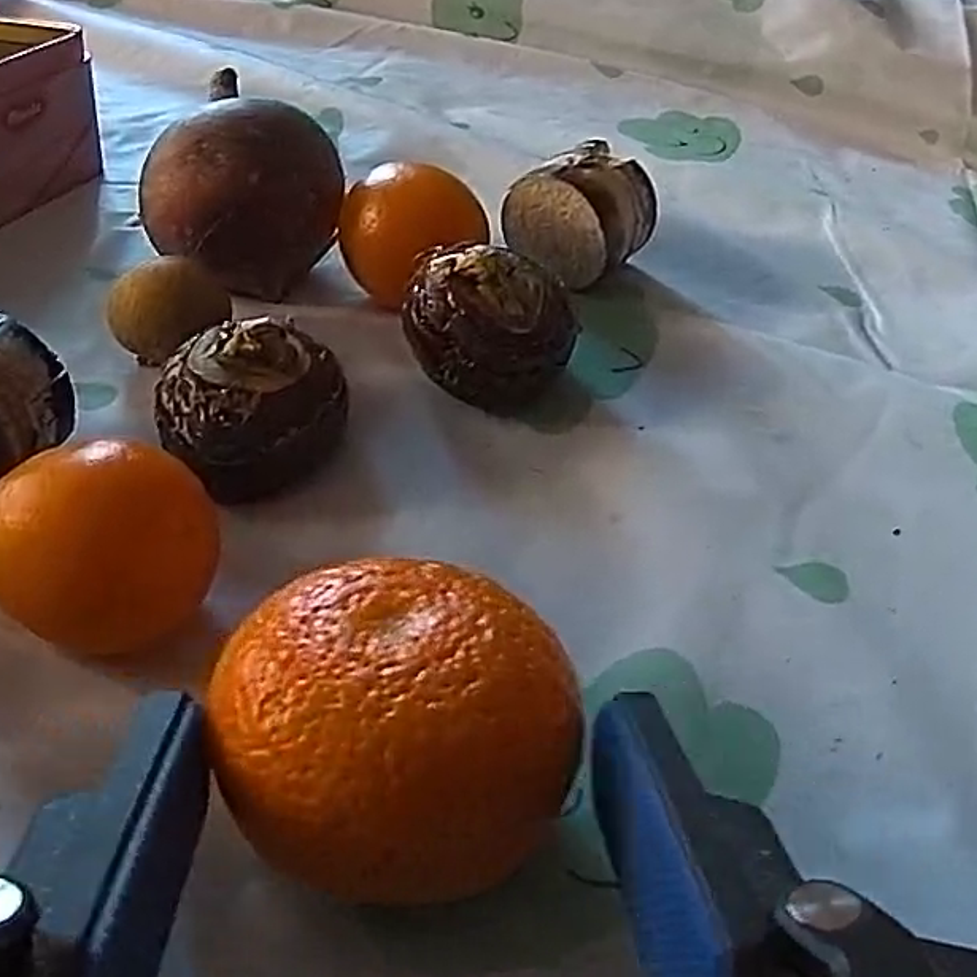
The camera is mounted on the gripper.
the large orange at x=396, y=725 width across (centimeters) ... 4
range to the smaller orange at x=404, y=208 (centimeters) ... 22
distance from camera to the large orange at x=396, y=725 (centimeters) ... 10
